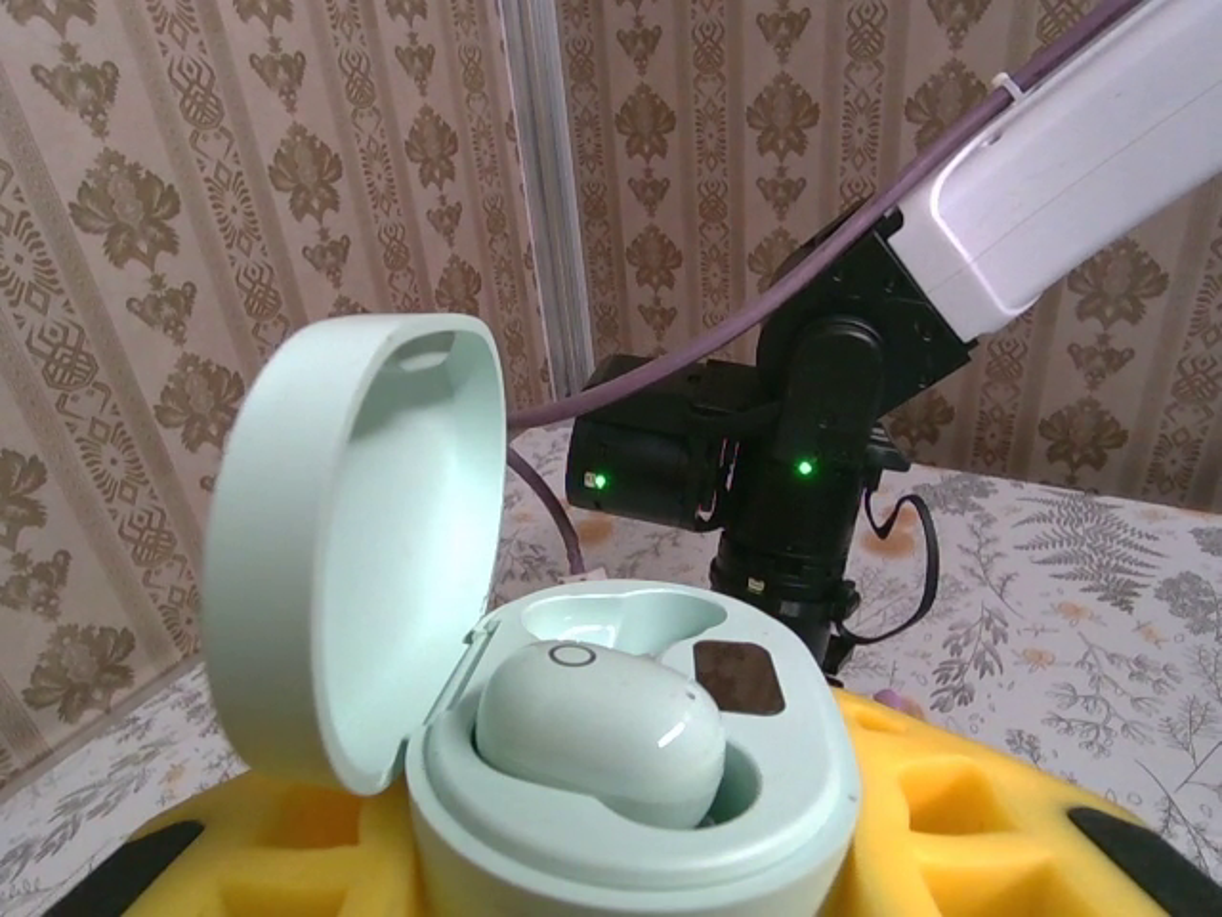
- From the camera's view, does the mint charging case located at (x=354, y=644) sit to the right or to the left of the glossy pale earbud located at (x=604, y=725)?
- left
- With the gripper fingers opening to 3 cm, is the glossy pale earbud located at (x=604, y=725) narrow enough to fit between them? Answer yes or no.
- yes
